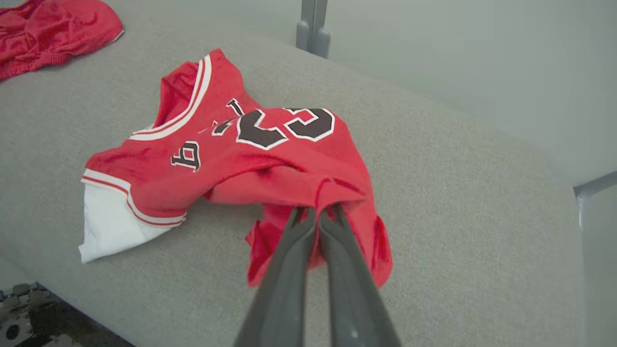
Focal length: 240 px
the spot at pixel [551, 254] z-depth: 32 cm
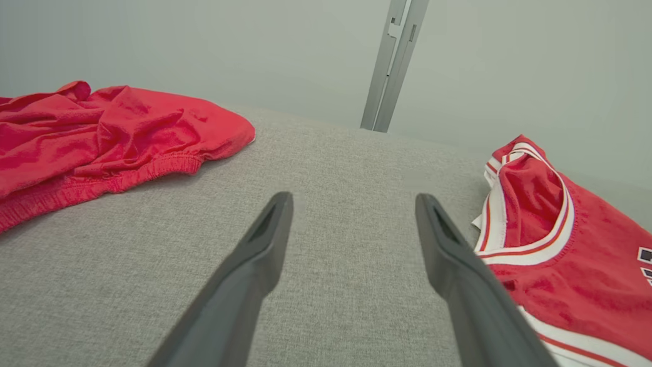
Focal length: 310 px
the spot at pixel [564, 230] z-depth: 26 cm
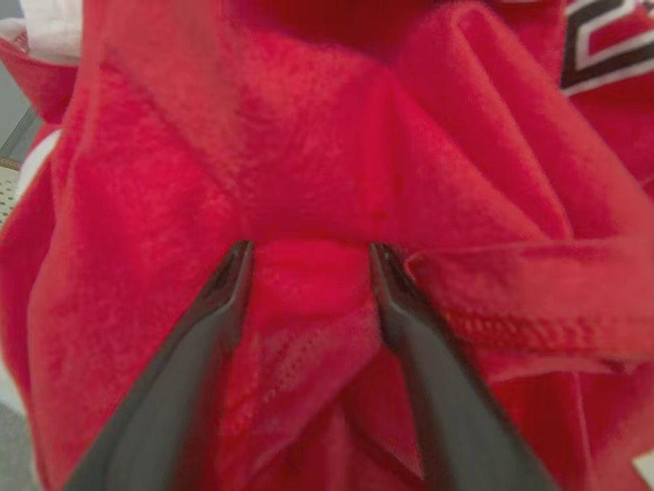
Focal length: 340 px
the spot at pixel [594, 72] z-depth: 9 cm
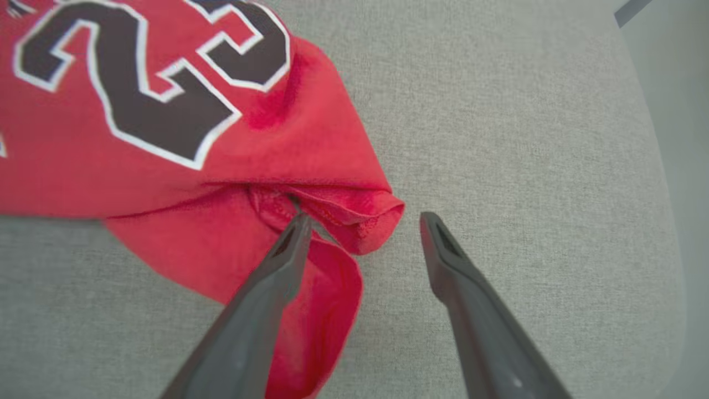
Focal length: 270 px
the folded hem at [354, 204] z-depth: 13 cm
